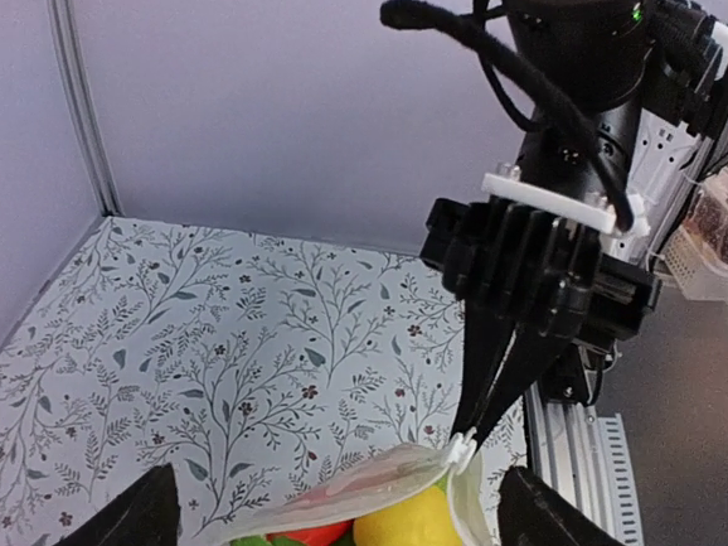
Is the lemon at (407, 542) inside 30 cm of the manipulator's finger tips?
yes
